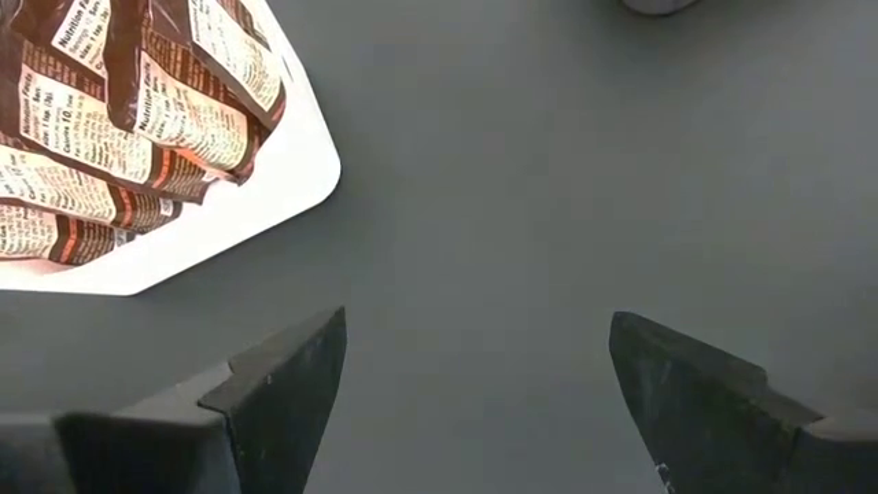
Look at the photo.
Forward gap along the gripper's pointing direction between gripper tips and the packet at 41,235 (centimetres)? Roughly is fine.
The packet at 41,235: 12 centimeters.
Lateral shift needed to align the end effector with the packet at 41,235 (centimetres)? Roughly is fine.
22 centimeters to the left, approximately.
